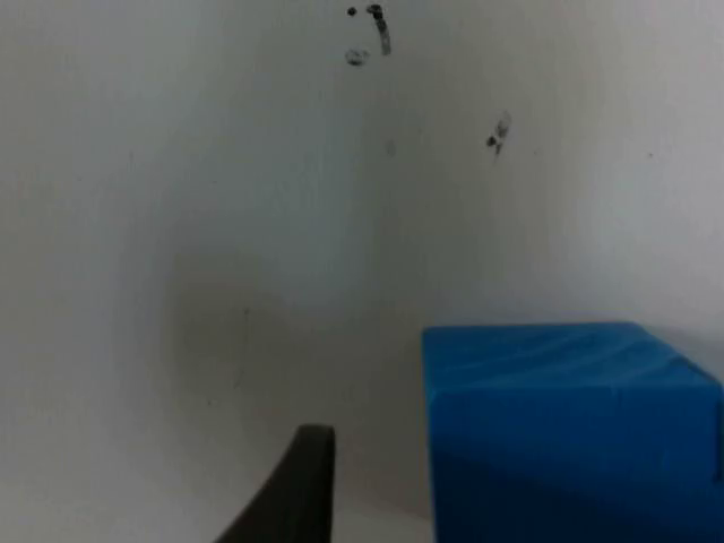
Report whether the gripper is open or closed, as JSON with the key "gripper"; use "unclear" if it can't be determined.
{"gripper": "unclear"}

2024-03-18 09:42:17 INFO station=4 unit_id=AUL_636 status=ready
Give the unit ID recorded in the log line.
The unit ID is AUL_636.

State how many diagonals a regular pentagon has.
A regular pentagon has five diagonals.

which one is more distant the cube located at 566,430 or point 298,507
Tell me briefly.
My answer is the cube located at 566,430.

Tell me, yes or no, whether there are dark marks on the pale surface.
Yes, there are several dark marks on the pale surface.

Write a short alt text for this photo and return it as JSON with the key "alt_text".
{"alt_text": "Close-up from above of a blue block on a pale, scuffed surface, with a dark blurry shape at the bottom edge"}

